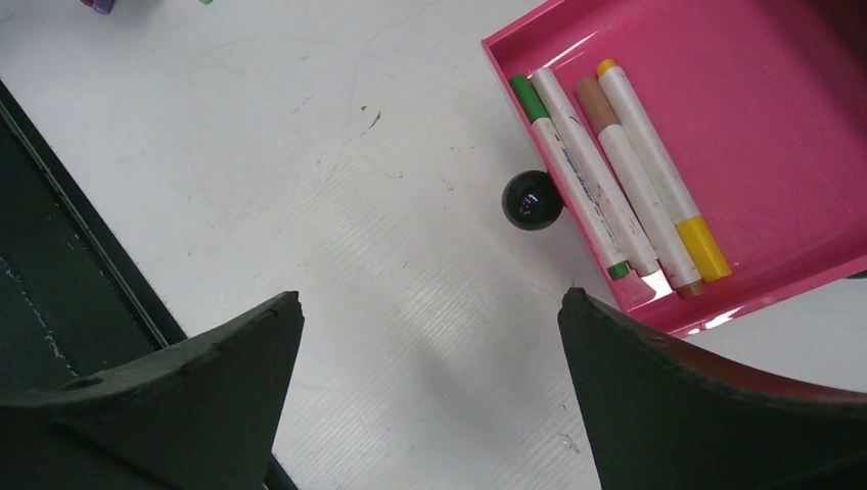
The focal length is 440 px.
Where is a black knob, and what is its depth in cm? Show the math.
Location: (531, 196)
Opposite edges: (518, 176), (544, 227)
Apparent size = sqrt((544 - 518)^2 + (227 - 176)^2) = 57 px
True size ≈ 2.8 cm
Depth = focal length * true size / apparent size = 440 * 2.8 / 57 = 21.6 cm
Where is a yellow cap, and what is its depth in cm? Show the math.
Location: (693, 232)
Opposite edges: (687, 220), (719, 278)
Apparent size = sqrt((719 - 687)^2 + (278 - 220)^2) = 66 px
True size ≈ 3.0 cm
Depth = focal length * true size / apparent size = 440 * 3.0 / 66 = 20.0 cm
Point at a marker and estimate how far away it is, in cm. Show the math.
Location: (678, 203)
Opposite edges: (603, 62), (718, 277)
Apparent size = sqrt((718 - 603)^2 + (277 - 62)^2) = 244 px
True size ≈ 12.1 cm
Depth = focal length * true size / apparent size = 440 * 12.1 / 244 = 21.8 cm
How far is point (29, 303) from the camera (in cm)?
37.4
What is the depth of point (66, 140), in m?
0.405
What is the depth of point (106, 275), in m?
0.372
